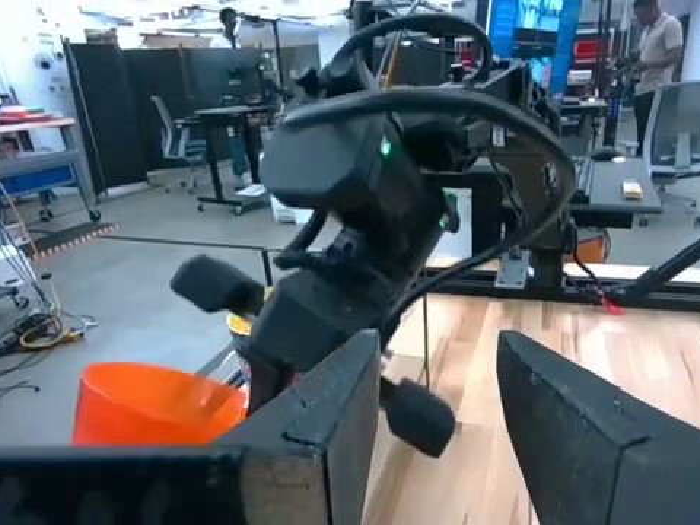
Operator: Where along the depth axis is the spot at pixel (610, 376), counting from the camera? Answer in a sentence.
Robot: Looking through the camera, the spot at pixel (610, 376) is about 57.0 cm away.
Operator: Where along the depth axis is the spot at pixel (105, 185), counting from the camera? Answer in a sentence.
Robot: Looking through the camera, the spot at pixel (105, 185) is about 543.3 cm away.
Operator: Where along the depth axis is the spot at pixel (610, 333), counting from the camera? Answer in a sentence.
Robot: Looking through the camera, the spot at pixel (610, 333) is about 66.2 cm away.
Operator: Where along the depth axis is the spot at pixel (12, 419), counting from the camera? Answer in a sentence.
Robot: Looking through the camera, the spot at pixel (12, 419) is about 214.2 cm away.
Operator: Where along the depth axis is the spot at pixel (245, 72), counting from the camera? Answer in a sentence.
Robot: Looking through the camera, the spot at pixel (245, 72) is about 475.5 cm away.
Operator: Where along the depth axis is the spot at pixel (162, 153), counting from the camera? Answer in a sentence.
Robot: Looking through the camera, the spot at pixel (162, 153) is about 592.3 cm away.
